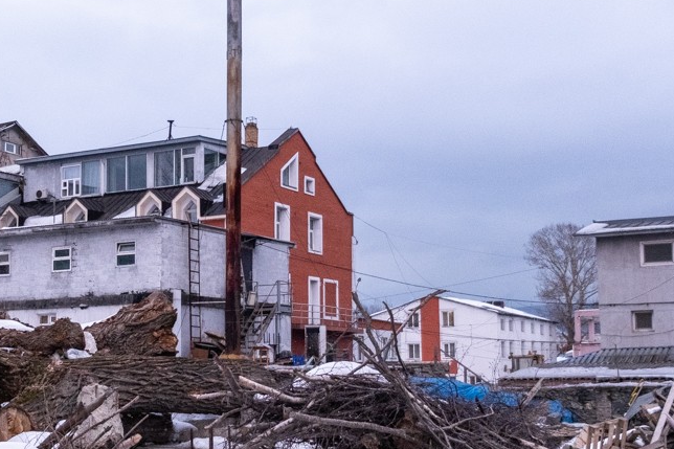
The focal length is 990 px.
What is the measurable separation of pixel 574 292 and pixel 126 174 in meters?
26.7

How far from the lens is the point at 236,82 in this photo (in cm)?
2008

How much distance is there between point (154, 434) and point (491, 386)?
4135 mm

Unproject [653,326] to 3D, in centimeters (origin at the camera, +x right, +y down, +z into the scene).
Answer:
(1050, 339, 3346)

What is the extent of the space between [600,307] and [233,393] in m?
29.1

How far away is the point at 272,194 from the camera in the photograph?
3801cm

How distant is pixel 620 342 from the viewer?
34064 mm

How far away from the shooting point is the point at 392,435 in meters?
6.90

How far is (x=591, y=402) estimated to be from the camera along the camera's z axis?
91.0 ft

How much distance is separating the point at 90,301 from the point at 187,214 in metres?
4.83

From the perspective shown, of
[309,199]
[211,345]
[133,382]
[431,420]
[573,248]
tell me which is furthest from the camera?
[573,248]

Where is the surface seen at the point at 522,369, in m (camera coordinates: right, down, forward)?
(6.18, 4.87, 33.26)

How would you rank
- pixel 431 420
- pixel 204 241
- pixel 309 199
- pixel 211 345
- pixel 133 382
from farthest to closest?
pixel 309 199 → pixel 204 241 → pixel 211 345 → pixel 133 382 → pixel 431 420

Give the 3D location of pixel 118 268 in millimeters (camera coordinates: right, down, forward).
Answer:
(-7410, 1490, 33216)

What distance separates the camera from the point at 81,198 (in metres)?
37.9

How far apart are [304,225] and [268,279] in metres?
4.97

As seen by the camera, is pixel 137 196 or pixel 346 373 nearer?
pixel 346 373

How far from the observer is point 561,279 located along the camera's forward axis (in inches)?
2145

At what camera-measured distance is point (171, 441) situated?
10.7m

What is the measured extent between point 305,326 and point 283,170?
6.16 metres

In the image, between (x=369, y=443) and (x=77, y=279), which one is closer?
(x=369, y=443)

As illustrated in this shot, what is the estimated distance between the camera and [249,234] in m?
34.7

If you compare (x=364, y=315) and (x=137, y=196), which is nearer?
(x=364, y=315)
